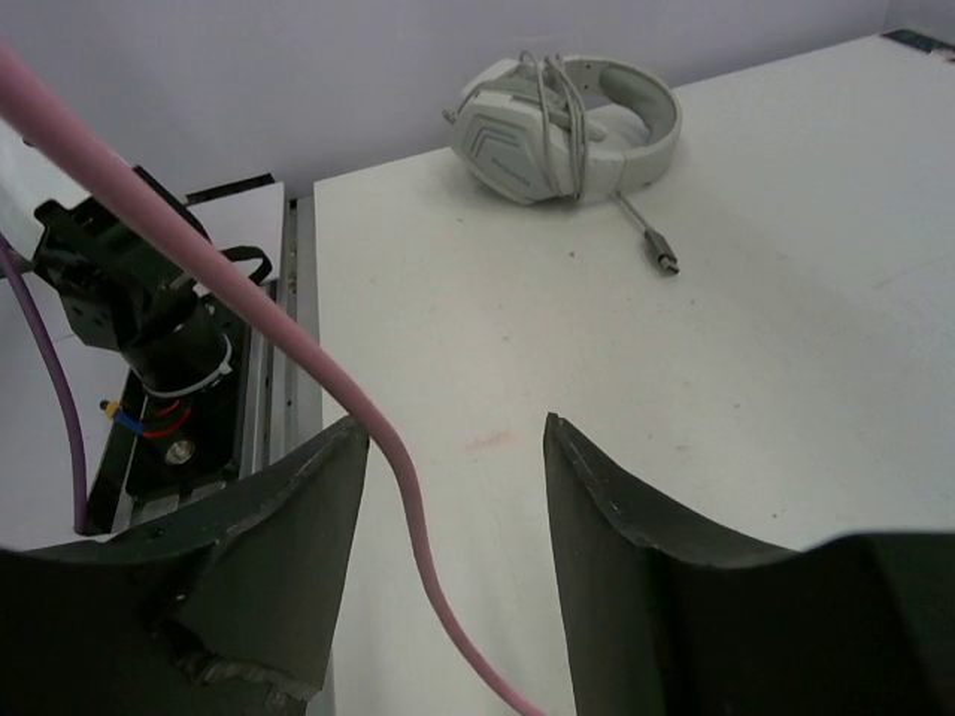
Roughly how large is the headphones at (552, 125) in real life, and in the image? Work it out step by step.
Physical span ≈ 20.2 cm
Edge pixels: (453, 134), (681, 114)
Apparent span = √((681 - 453)² + (134 - 114)²) = 229 px
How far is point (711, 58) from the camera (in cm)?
66.9
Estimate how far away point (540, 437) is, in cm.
34.6
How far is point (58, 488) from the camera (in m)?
0.385
